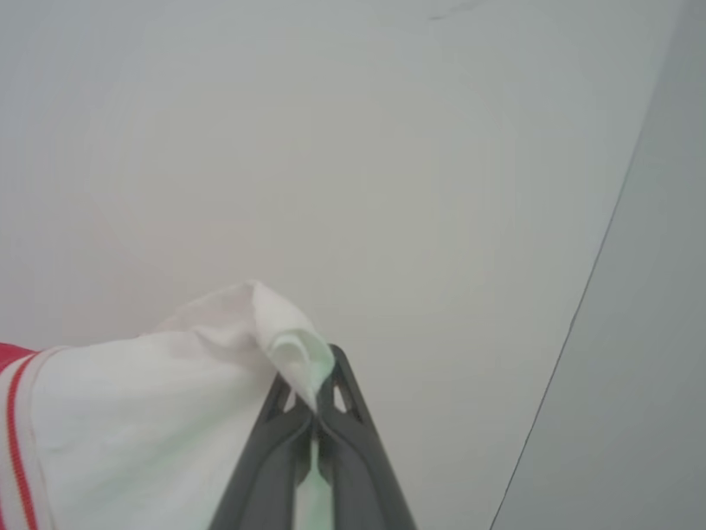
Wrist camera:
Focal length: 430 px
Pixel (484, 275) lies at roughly 372 millimeters from the camera.
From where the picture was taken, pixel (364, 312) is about 362 millimeters away.
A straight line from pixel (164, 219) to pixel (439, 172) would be 228 millimeters long.
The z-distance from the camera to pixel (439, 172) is 359 millimeters.
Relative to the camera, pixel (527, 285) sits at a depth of 379 millimeters.
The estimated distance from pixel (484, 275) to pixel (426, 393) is 113 millimeters.
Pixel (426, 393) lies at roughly 373 millimeters from the camera.
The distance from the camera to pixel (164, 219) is 334 millimeters.
